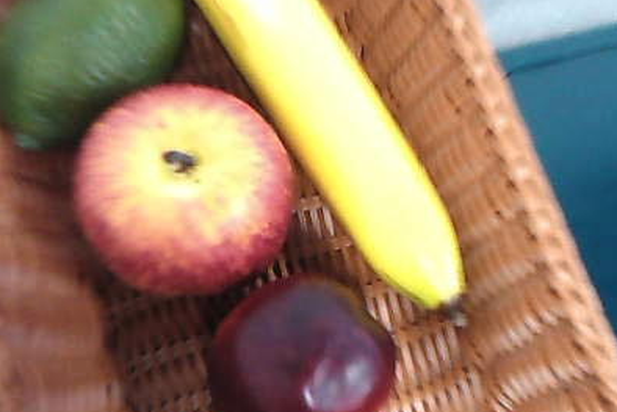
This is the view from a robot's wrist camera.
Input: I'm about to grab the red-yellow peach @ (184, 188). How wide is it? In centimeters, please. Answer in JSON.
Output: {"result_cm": 6.8}
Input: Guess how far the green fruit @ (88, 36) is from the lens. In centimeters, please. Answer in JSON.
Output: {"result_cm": 24.3}
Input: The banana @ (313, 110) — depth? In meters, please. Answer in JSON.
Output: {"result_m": 0.257}
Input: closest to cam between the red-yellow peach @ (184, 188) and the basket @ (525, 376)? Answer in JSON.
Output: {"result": "red-yellow peach"}
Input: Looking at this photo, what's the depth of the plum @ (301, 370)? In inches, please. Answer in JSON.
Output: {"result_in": 8.7}
